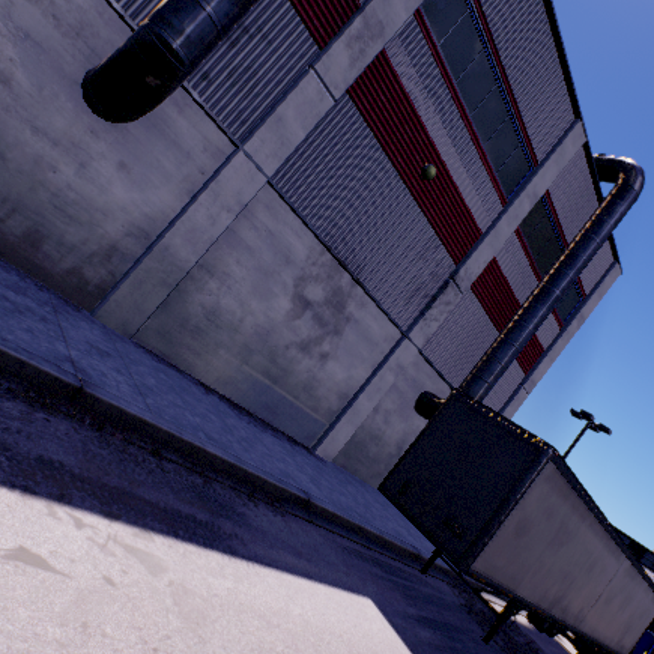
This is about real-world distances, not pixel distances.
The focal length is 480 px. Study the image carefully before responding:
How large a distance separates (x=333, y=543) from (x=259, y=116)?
9329 millimetres

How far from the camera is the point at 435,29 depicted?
42.5 feet

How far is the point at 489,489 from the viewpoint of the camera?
8.88m

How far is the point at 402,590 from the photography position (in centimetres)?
956

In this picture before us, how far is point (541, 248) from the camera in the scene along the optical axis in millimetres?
18840

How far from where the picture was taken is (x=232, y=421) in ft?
36.5

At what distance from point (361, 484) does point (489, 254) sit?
30.4 ft

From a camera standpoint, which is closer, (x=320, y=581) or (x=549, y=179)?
(x=320, y=581)

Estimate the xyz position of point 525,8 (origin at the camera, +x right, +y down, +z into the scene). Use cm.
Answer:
(586, -931, 1412)

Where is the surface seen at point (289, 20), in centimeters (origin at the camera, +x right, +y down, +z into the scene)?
(-78, -668, 1087)

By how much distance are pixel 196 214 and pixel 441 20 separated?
843 centimetres

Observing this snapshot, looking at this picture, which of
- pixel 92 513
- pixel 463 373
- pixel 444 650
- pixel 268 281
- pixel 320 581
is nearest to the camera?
pixel 92 513

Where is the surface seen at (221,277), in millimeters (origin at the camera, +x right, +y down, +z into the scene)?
(-2546, -1195, 12100)

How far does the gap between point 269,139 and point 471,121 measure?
6.77 m

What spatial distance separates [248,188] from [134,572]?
8966mm

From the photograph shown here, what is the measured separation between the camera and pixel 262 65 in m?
10.9

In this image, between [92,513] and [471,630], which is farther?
[471,630]

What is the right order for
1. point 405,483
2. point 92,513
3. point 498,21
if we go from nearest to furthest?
point 92,513 < point 405,483 < point 498,21

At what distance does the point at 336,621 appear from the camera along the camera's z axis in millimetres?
6149

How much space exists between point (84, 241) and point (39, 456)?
649cm

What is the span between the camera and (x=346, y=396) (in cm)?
1578

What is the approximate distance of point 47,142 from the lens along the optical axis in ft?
30.9

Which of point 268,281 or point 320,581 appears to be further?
point 268,281
